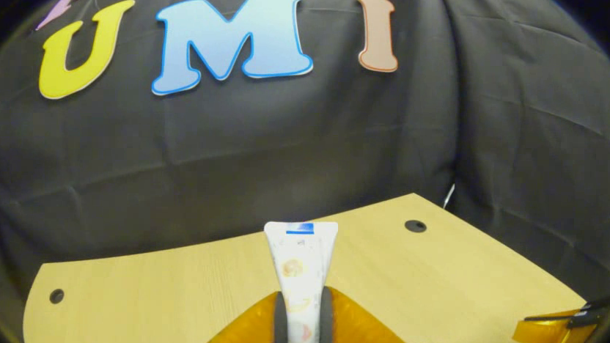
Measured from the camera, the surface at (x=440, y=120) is 71.8 cm away.
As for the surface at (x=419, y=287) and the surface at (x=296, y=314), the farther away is the surface at (x=419, y=287).
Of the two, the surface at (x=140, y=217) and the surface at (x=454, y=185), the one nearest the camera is the surface at (x=140, y=217).
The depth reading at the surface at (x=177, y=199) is 51.1 cm.
